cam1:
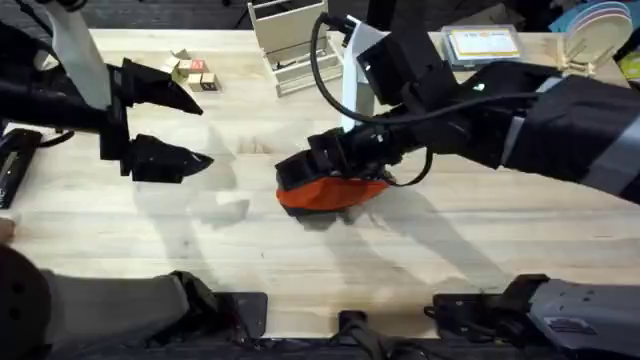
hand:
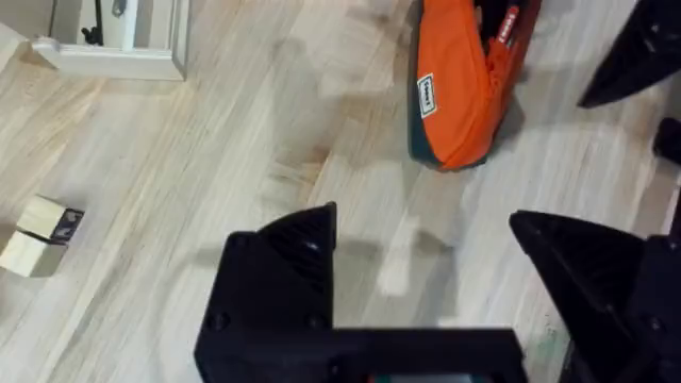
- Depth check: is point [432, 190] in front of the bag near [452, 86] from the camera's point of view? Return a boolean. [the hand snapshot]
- False
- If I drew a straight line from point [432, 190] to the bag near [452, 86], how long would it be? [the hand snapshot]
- Somewhere around 0.107 m.
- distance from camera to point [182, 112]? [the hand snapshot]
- 0.383 m from the camera.
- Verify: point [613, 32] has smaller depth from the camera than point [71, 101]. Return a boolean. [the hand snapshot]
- False
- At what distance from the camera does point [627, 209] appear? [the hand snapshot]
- It's 0.408 m away.
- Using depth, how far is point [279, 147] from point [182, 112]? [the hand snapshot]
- 0.101 m or so.
